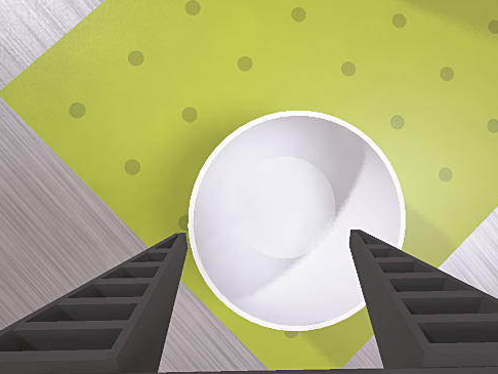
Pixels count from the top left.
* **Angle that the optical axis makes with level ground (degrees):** 86°
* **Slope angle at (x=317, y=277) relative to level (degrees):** 61°
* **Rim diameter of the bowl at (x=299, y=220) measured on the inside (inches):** 4.0 inches
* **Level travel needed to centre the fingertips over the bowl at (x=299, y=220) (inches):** 0.8 inches
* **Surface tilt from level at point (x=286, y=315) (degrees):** 84°
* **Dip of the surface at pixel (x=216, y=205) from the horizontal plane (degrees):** 61°
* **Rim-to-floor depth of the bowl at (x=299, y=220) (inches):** 1.9 inches
